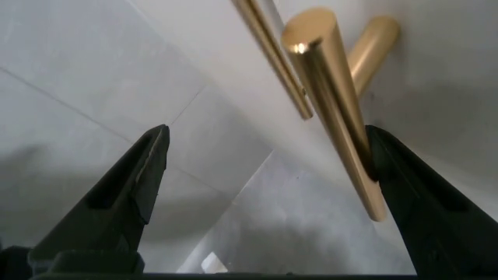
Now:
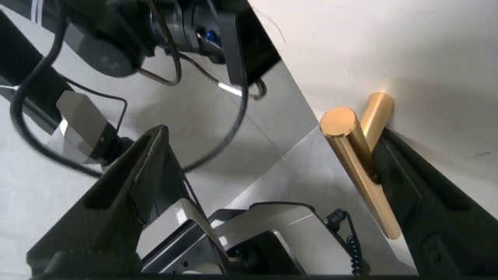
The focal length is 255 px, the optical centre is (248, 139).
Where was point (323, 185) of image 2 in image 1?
[276, 229]
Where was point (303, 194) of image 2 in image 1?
[259, 242]
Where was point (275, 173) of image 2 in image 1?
[227, 221]
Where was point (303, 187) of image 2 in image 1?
[257, 234]
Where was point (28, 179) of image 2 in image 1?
out of view
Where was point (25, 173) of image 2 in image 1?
out of view
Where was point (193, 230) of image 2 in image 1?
out of view
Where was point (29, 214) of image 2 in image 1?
out of view
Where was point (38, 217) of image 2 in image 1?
out of view
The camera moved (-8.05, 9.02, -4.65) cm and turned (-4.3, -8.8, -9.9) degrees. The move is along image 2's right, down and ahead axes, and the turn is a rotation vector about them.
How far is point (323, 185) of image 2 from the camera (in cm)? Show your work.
In image 1: (276, 229)
Lens distortion: small
With the camera's turn undone = (276, 229) rotated by (4.3, 8.8, 9.9) degrees = (301, 217)
Parallax in y = 217 - 185 = 32 px
Pixels from centre = 217 - 139 = 78 px
Depth = (focal length * move down - pixels from centre * move ahead) / parallax = (255 * 9.02 - 78 * (-4.65)) / 32 = (2300.1 - (-362.7)) / 32 = 2662.8 / 32 = 83.2 cm
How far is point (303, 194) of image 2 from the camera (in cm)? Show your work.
In image 1: (259, 242)
Lens distortion: small
With the camera's turn undone = (259, 242) rotated by (4.3, 8.8, 9.9) degrees = (282, 225)
Parallax in y = 225 - 194 = 31 px
Pixels from centre = 225 - 139 = 86 px
Depth = (focal length * move down - pixels from centre * move ahead) / parallax = (255 * 9.02 - 86 * (-4.65)) / 31 = (2300.1 - (-399.9)) / 31 = 2700 / 31 = 87.1 cm
